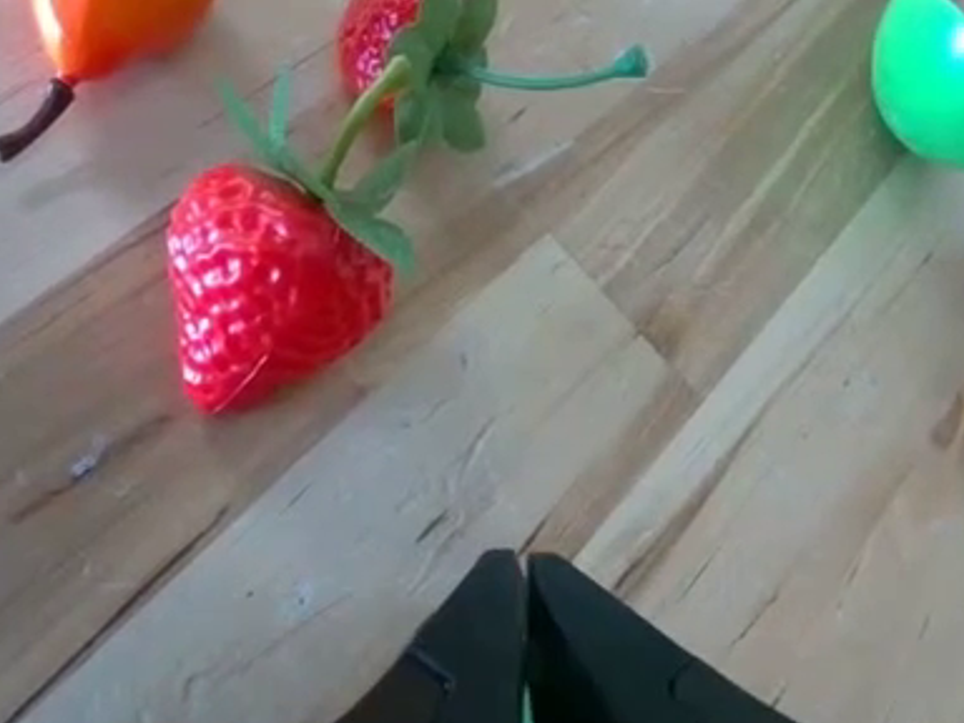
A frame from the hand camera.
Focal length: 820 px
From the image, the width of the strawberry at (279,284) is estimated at 29 mm.
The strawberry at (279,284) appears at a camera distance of 106 mm.
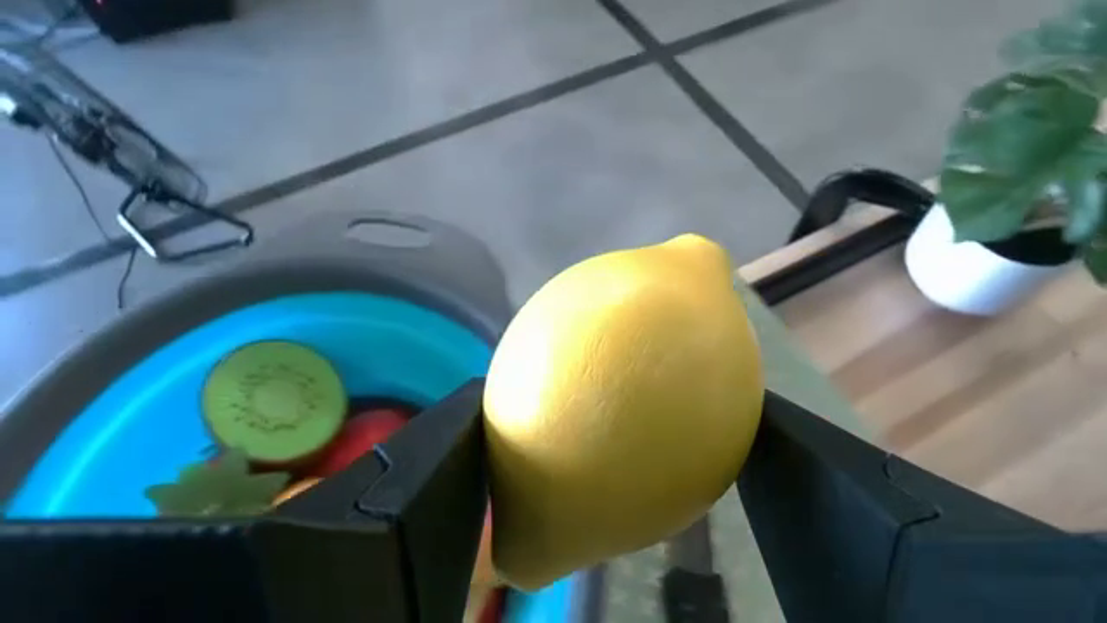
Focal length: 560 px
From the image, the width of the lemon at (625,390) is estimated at 43 mm.
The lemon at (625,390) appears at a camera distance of 77 mm.
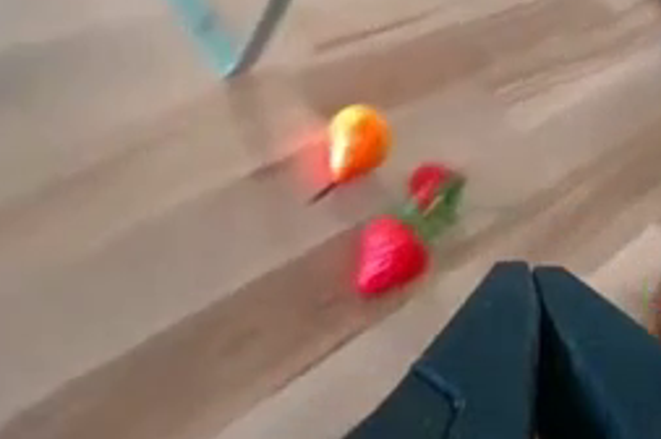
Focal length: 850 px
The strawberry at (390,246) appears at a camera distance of 370 mm.
